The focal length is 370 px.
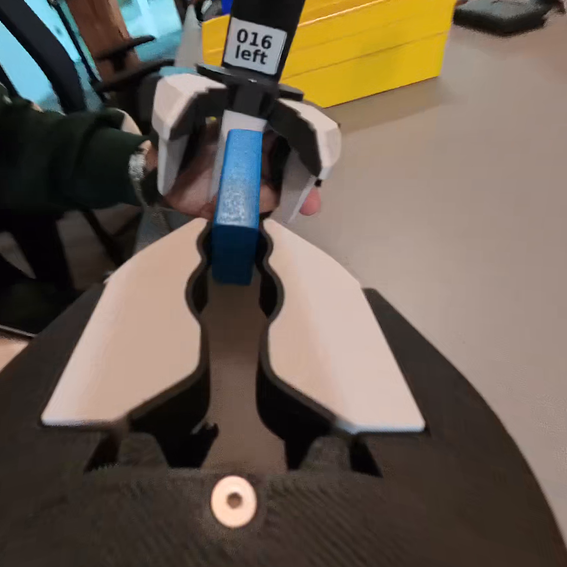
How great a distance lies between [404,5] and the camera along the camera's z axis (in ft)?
1.254

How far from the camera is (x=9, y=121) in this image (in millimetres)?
328

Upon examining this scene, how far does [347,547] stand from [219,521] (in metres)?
0.016

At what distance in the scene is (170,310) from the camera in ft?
0.282

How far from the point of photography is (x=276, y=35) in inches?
9.14

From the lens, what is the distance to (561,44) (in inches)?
18.06

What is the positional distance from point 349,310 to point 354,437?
0.104 feet

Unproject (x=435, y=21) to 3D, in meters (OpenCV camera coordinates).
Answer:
(0.162, -0.289, 0.404)

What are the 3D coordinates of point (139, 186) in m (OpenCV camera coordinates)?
(-0.136, -0.091, 0.320)

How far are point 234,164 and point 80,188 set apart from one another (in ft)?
0.918

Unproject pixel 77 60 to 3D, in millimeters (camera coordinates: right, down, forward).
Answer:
(-2628, -2828, 4111)

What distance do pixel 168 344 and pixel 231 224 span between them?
4.8cm

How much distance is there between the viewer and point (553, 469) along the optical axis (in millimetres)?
173

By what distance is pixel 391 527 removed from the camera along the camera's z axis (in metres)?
0.054

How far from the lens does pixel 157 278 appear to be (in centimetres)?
9.4

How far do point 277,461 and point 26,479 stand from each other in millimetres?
147

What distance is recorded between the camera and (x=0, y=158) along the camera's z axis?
329 millimetres

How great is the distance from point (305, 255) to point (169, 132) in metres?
0.075
